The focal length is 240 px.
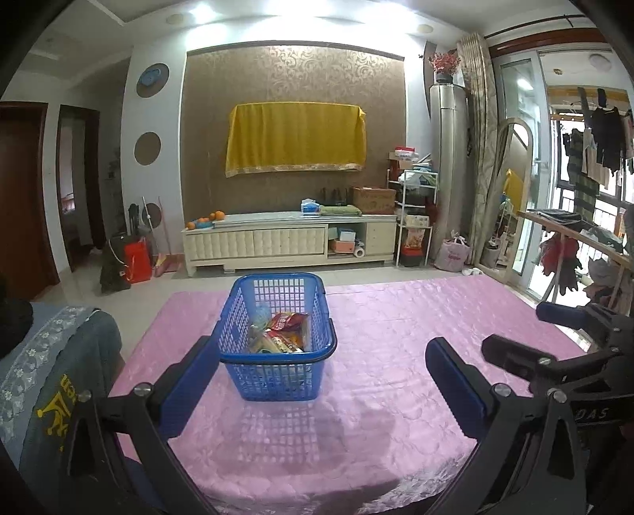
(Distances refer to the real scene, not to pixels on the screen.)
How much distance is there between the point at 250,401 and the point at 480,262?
2.326 m

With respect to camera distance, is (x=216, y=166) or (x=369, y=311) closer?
(x=369, y=311)

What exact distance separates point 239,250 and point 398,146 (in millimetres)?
1629

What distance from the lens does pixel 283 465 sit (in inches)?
9.21

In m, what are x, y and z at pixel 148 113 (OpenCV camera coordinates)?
(-1.491, -1.324, 1.397)

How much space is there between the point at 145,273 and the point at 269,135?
4.884 ft

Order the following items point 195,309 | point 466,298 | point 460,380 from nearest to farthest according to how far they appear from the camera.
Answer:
point 460,380 → point 195,309 → point 466,298

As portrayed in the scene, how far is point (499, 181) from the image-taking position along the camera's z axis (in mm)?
1699

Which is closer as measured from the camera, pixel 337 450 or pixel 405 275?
pixel 337 450

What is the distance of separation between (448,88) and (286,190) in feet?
5.629

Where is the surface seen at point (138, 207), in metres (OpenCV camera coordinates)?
(-1.596, -0.514, 1.656)

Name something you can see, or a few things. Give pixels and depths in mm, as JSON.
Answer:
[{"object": "blue plastic lattice basket", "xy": [277, 359], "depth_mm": 277}]

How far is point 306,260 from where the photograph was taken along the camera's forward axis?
6.002 ft

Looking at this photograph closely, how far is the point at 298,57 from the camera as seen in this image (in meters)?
1.489

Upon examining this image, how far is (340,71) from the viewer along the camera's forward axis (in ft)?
5.223

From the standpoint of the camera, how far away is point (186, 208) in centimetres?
185.1

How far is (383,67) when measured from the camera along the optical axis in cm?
161.1

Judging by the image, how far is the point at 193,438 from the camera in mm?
250
